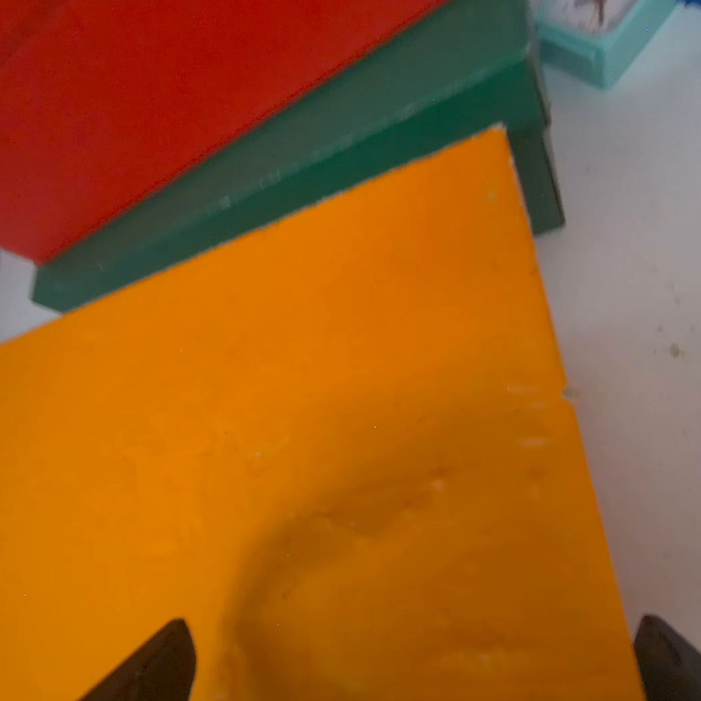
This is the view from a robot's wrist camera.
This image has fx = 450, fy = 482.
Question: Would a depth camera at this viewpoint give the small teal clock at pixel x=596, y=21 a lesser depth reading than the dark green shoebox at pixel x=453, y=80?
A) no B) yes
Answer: A)

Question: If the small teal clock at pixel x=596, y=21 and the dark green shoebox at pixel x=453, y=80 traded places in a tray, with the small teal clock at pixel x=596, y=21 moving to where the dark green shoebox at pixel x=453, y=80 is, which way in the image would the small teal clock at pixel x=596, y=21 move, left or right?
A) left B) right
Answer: A)

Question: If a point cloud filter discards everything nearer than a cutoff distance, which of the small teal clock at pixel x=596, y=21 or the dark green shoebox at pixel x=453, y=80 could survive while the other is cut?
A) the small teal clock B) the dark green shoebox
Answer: A)

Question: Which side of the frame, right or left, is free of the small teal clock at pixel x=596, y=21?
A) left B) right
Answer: A)

